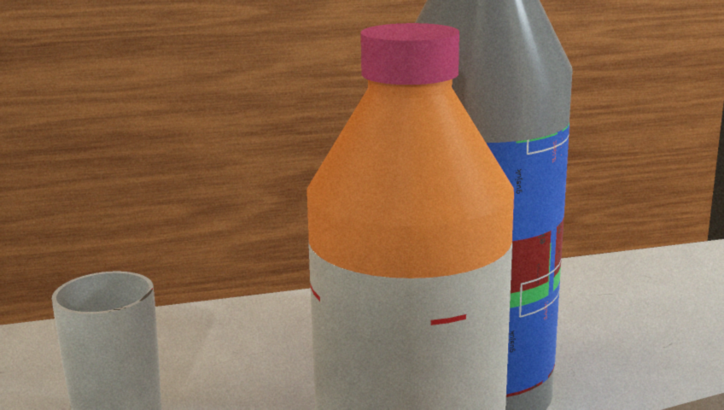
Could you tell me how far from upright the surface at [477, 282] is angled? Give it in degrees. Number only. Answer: 0
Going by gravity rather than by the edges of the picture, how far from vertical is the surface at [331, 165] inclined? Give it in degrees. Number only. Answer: 32
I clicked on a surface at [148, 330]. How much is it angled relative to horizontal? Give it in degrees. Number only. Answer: 89
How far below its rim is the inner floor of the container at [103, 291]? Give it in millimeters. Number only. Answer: 58
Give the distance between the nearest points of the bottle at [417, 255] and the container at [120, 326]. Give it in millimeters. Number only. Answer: 72
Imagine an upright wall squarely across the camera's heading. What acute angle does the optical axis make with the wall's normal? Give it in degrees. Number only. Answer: 20
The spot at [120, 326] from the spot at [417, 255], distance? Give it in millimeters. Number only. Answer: 134
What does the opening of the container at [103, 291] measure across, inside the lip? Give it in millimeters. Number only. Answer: 35
